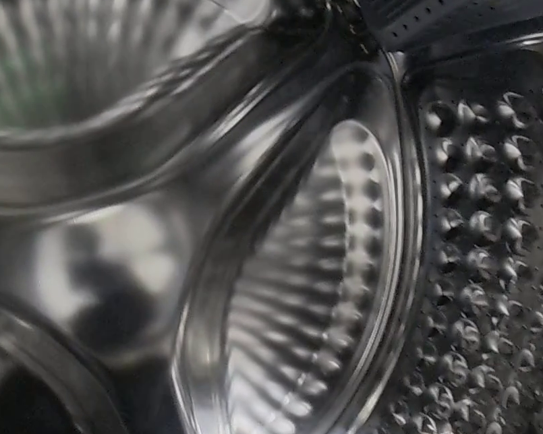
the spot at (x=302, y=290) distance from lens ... 0.244 metres
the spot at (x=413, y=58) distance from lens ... 0.272 metres
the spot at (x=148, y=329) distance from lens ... 0.166 metres
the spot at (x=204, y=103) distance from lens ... 0.192 metres
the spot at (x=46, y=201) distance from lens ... 0.148 metres
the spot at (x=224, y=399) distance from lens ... 0.197 metres
